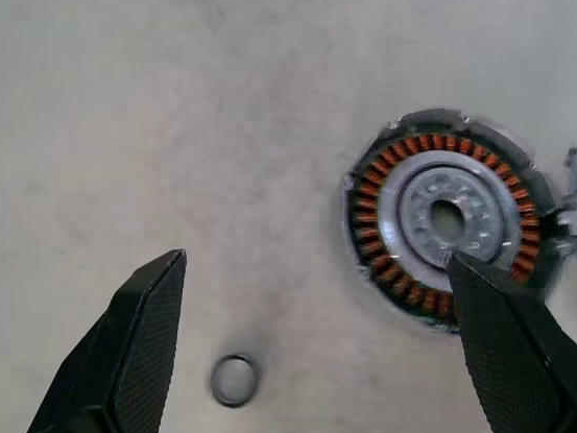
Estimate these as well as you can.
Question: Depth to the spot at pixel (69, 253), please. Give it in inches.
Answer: 6.3in.

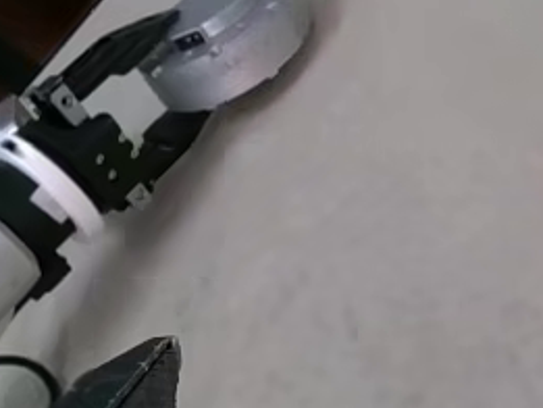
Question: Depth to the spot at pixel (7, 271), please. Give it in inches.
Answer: 13.2in.

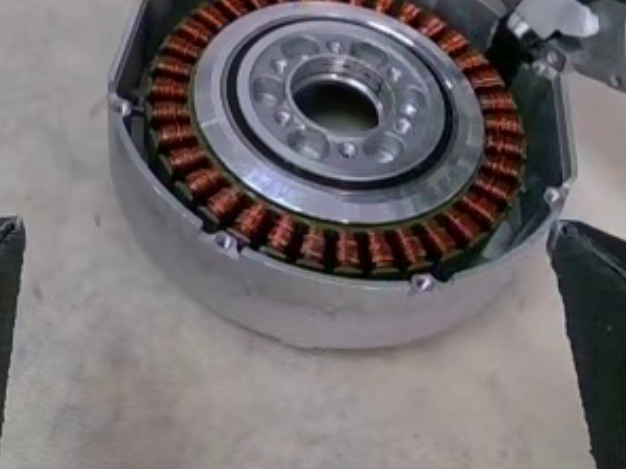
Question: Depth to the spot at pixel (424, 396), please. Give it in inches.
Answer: 6.2in.

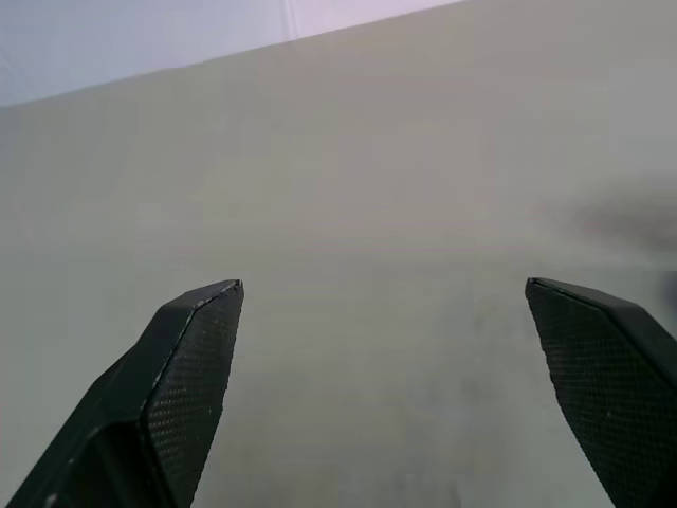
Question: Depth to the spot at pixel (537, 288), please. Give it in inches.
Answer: 3.8in.

